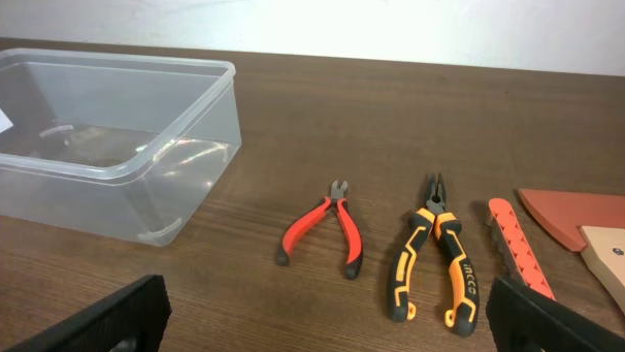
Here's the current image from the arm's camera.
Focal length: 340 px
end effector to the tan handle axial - 13.4 centimeters
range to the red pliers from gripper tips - 22.7 centimeters
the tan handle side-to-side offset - 22.1 centimeters right
